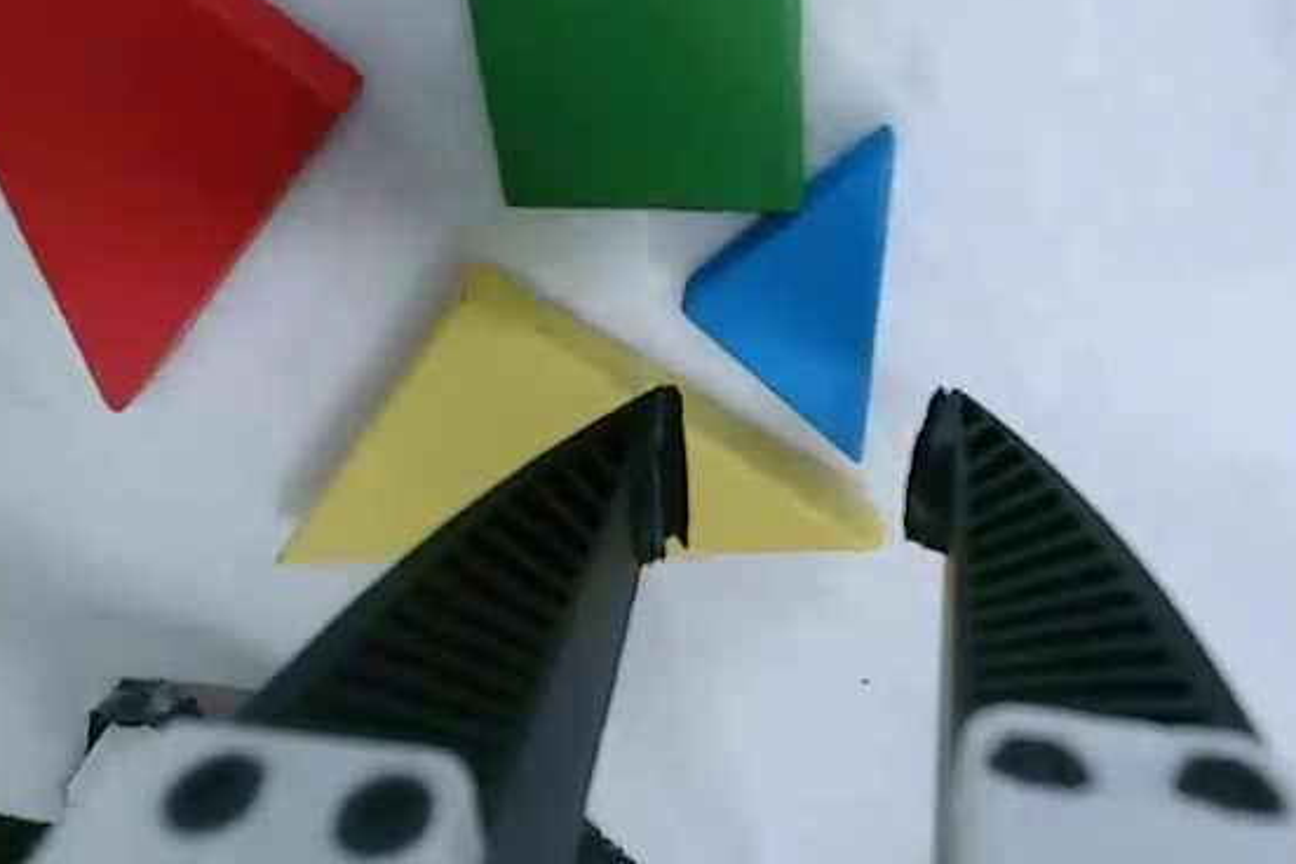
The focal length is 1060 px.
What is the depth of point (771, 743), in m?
0.19
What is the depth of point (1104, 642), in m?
0.09
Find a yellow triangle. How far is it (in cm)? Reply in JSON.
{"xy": [524, 428], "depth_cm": 14.8}
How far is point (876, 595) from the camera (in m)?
0.17
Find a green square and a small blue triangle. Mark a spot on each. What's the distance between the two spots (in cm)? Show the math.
Green square: pixel (635, 45), depth ≈ 11.5 cm
Small blue triangle: pixel (806, 289), depth ≈ 13.0 cm
Gap in the image plane ≈ 3.3 cm
Depth gap = 13.0 - 11.5 = 1.5 cm
Straight-line distance = √(gap in the image plane² + depth gap²) = √(3.3² + 1.5²) = 3.6 cm
